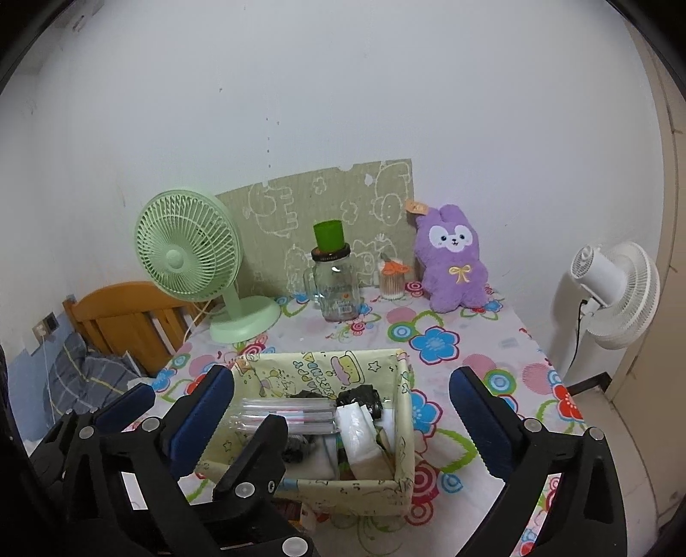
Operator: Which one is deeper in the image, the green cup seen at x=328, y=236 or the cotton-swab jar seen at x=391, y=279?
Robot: Probably the cotton-swab jar.
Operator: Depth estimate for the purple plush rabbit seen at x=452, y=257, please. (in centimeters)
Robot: The camera is 45.6 centimeters from the purple plush rabbit seen at x=452, y=257.
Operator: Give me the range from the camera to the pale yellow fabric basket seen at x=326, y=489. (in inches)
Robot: Its depth is about 5.8 inches.
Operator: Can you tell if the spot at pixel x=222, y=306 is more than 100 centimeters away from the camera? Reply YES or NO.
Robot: NO
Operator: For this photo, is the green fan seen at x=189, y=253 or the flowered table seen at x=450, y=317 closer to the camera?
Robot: That would be the green fan.
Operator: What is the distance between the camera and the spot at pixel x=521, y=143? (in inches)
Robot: Approximately 16.9 inches.
